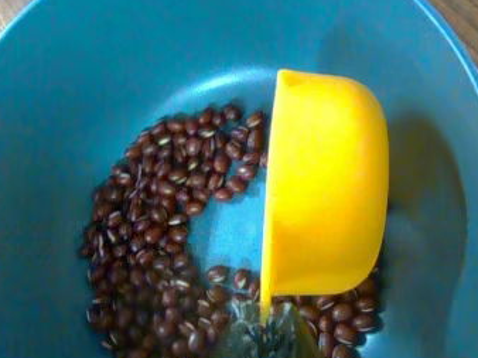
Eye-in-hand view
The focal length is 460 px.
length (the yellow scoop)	5.3 cm
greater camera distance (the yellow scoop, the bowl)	The bowl
